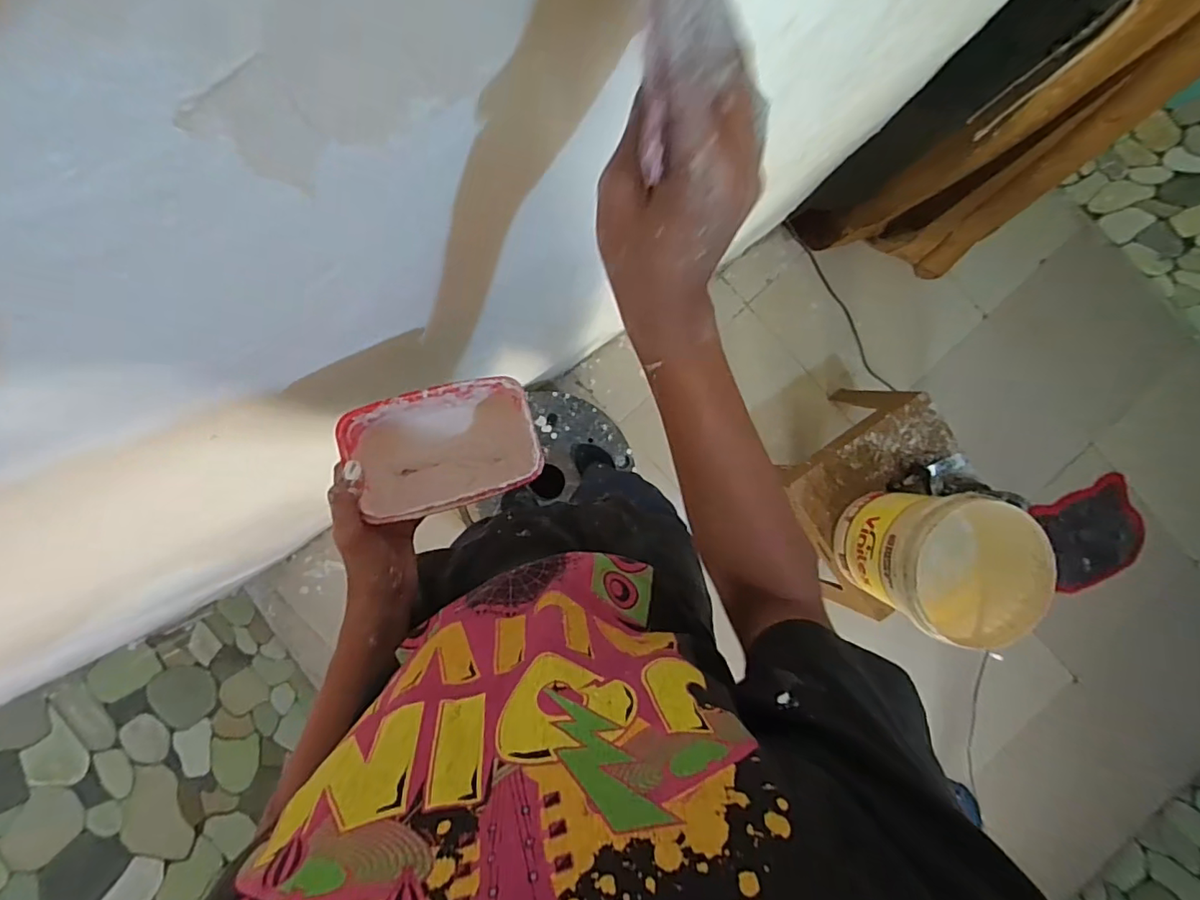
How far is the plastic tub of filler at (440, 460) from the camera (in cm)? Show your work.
Endpoints: (340, 461), (529, 407)
Real size ≈ 17.8 cm
Size in the image = √((529 - 340)² + (461 - 407)²) = 197 px
Focal length ≈ 560 px
Depth = focal length · real size / size in the image = 560 · 17.8 / 197 = 50.6 cm
